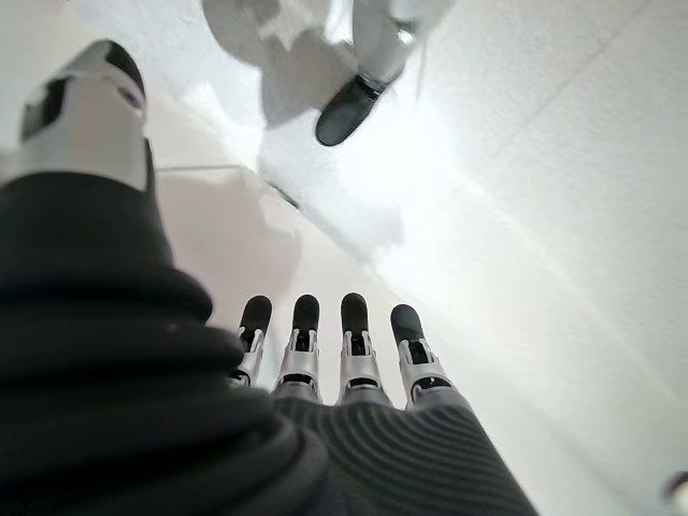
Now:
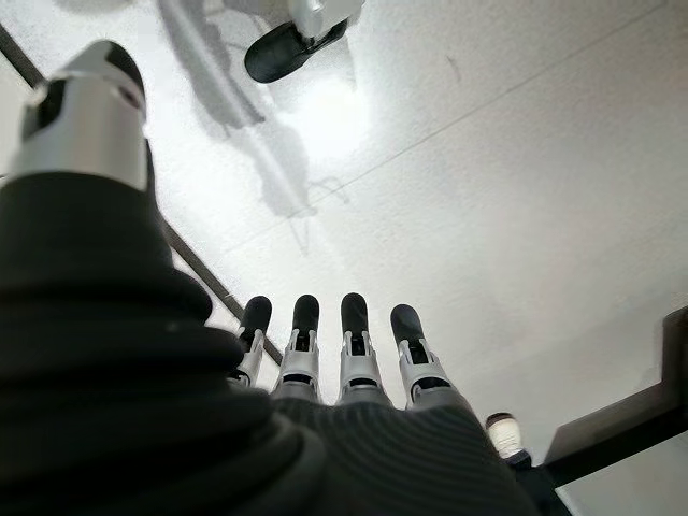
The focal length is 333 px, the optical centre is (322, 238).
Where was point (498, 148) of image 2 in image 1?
[668, 50]
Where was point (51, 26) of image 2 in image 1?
[190, 70]
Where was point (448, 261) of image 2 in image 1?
[654, 203]
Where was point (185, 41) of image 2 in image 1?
[309, 45]
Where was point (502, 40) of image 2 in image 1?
out of view
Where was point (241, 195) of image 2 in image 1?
[386, 188]
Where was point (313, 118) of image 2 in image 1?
[449, 78]
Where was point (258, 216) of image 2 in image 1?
[409, 207]
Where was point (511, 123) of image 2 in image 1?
[671, 18]
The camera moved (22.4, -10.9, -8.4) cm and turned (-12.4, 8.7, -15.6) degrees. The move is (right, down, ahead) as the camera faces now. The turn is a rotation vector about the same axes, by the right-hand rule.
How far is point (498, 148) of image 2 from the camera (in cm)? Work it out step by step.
Match in image 1: (668, 50)
Lens distortion: too large to triangulate
Depth by eye ≈ 68.8 cm
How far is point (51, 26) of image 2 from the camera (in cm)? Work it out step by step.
Match in image 1: (190, 70)
Lens distortion: too large to triangulate
Depth by eye ≈ 52.4 cm
